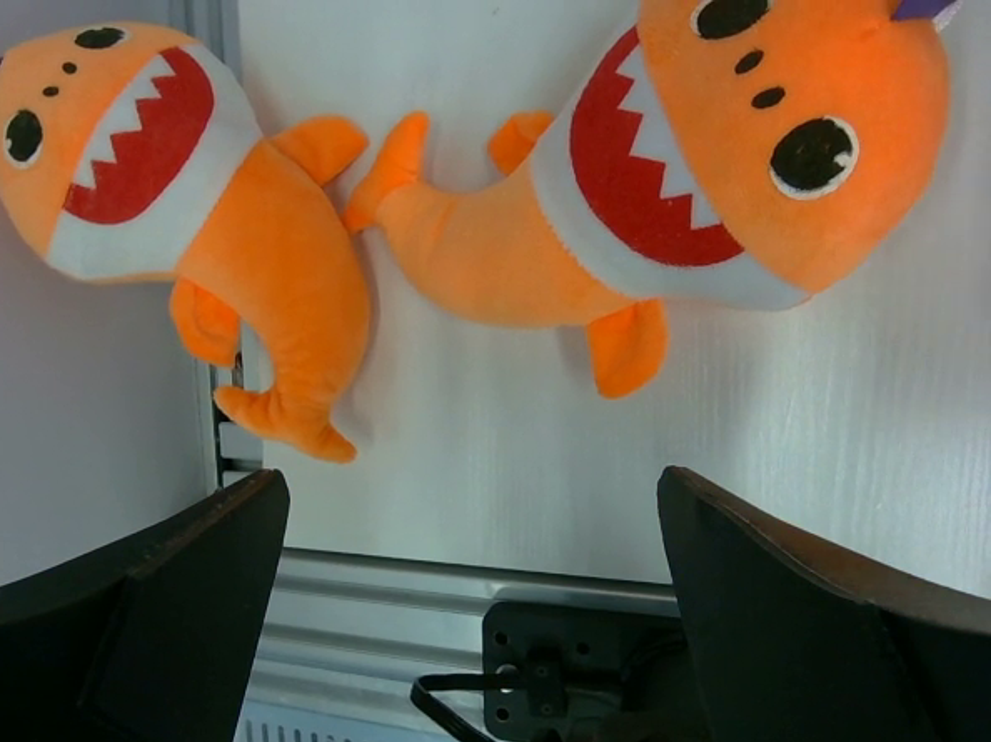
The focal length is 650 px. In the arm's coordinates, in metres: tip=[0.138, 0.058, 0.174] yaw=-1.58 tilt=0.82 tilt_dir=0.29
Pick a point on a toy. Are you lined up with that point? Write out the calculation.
Toy: pixel (135, 170)
Spot straight below the gripper: (578, 410)
Gap right in the picture ≈ -0.166 m
Gap up in the picture ≈ 0.101 m
Picture right, in the arm's axes = (cos(yaw), sin(yaw)) = (cos(-1.58), sin(-1.58)) = (-0.009, -1.000)
Picture up, in the arm's axes = (-sin(yaw), cos(yaw)) = (1.000, -0.009)
Move = gap right × picture right + gap up × picture up = -0.166 × (-0.009, -1.000) + 0.101 × (1.000, -0.009) = (0.102, 0.165) m
New position = tip + move = (0.138, 0.058) + (0.102, 0.165) = (0.240, 0.223) m
Distance to move = √(0.102² + 0.165²) = 0.194 m
Lined up (within 0.02 m)? 0.194 ≥ 0.02, so no
